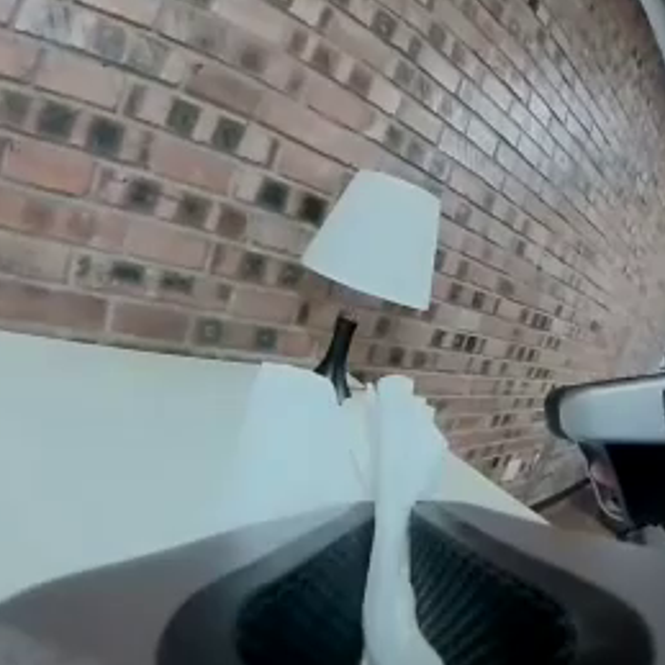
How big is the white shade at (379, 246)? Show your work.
True size ≈ 16.9 cm
Edge pixels: (362, 290), (405, 183)
Size in the image = √((405 - 362)² + (290 - 183)²) = 115 px
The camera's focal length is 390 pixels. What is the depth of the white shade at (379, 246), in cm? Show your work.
Depth = focal length × true size / size in the image = 390 × 16.9 / 115 = 57.3 cm
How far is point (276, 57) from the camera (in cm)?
53.8
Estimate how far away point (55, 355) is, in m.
0.420
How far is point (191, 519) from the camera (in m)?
0.275
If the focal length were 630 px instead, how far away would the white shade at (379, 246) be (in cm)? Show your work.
Depth = focal length × true size / size in the image = 630 × 16.9 / 115 = 92.6 cm
